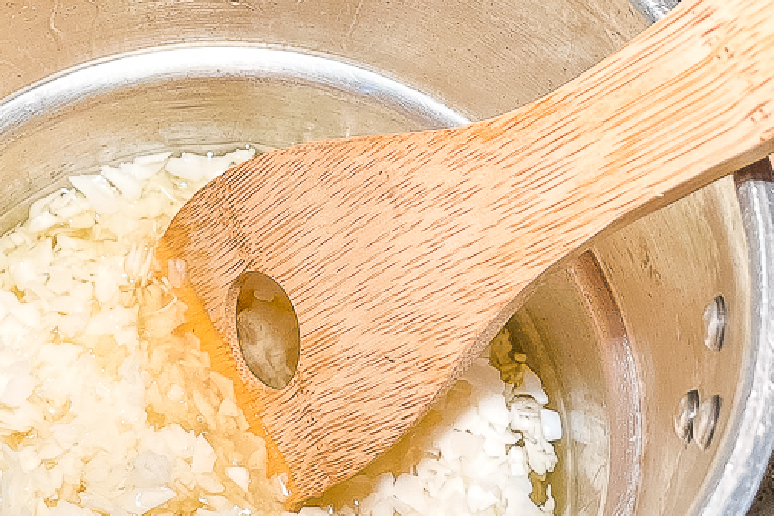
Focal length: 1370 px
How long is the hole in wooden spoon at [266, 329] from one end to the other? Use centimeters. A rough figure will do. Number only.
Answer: 2
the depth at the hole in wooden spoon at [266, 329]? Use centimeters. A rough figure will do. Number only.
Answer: 23
